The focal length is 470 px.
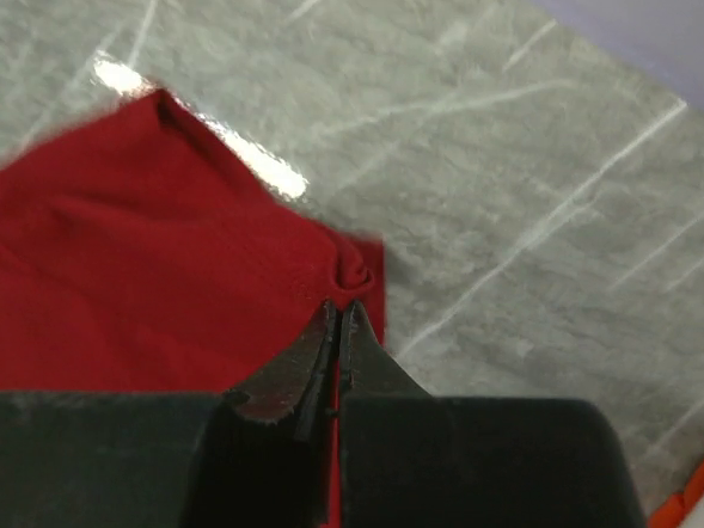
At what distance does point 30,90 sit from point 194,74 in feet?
0.26

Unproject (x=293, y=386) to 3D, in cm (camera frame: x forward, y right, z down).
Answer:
(8.2, -1.0, 2.1)

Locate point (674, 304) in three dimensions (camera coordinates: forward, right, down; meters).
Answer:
(0.212, 0.148, 0.018)

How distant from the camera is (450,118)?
8.29 inches

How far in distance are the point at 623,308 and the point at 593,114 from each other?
9.0 cm

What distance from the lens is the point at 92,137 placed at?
0.703 ft

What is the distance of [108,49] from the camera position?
0.22 meters

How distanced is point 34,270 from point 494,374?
0.22 metres

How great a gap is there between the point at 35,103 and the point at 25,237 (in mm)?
64

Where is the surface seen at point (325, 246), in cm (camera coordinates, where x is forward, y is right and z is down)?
(19.8, -1.1, -0.7)

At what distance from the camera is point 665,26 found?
0.20 metres

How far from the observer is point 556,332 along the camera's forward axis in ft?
0.71

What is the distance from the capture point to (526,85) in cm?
20.7

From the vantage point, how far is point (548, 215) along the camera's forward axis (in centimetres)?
21.2

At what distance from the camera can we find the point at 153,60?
216 mm

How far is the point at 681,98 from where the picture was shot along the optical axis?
0.668ft

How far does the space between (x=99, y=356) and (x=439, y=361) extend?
16.1 cm

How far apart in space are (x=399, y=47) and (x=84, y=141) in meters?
0.15
